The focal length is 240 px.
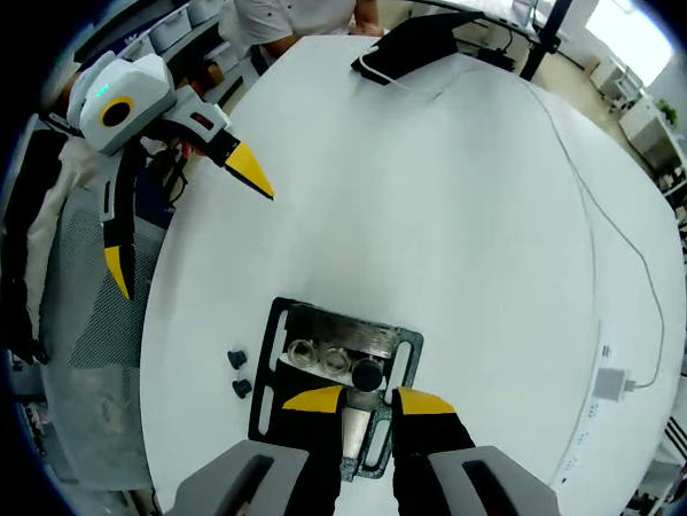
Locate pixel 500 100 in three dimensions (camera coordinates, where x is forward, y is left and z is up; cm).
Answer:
(26.6, -24.0, 25.9)

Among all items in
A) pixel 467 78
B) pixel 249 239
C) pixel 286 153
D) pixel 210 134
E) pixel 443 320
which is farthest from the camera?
pixel 467 78

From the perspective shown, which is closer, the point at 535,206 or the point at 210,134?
the point at 210,134

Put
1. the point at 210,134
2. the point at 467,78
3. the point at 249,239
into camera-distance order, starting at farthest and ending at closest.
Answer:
the point at 467,78 > the point at 249,239 > the point at 210,134

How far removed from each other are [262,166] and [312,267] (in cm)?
13.8

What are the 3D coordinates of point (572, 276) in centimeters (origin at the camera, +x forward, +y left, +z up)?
(19.0, -26.8, -1.7)

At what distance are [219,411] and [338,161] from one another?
0.967 feet

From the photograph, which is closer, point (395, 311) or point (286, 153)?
point (395, 311)

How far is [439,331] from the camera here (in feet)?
0.640

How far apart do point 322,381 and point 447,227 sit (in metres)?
0.176

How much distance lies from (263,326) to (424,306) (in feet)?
0.486

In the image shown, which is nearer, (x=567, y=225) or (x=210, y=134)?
(x=210, y=134)

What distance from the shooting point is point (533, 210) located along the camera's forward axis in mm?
215

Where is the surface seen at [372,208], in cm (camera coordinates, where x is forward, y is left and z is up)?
(23.1, -2.7, 4.8)

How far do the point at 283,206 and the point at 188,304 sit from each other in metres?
0.149

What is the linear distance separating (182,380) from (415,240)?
29.2cm

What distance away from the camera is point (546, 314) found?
0.185 m

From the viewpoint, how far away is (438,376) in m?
0.184

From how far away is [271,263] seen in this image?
0.226 metres

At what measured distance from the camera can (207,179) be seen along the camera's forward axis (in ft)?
0.870

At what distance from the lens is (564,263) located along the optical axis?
0.641ft

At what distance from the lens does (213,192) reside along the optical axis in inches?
10.14

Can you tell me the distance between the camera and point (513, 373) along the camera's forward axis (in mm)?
175
